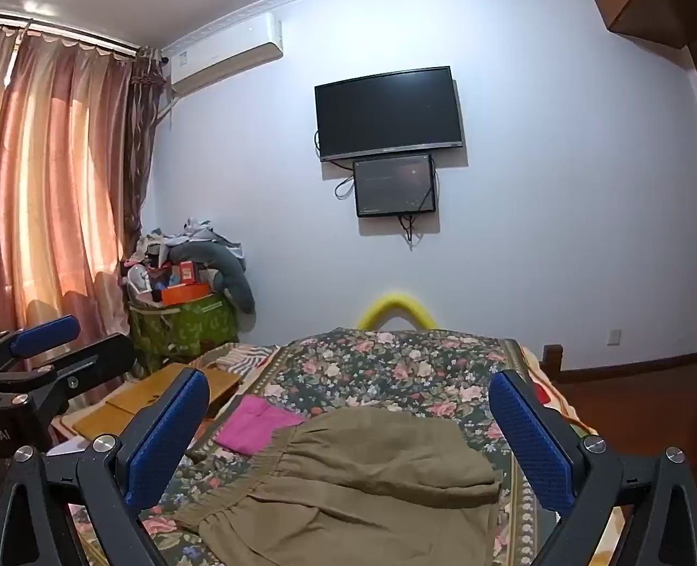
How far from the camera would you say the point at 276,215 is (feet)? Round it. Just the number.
6

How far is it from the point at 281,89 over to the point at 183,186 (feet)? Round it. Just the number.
3

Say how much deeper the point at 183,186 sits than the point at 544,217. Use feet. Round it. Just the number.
2

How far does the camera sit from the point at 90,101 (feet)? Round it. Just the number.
5

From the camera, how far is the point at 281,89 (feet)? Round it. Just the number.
6

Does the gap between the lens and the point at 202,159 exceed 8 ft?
no

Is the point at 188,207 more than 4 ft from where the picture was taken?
yes

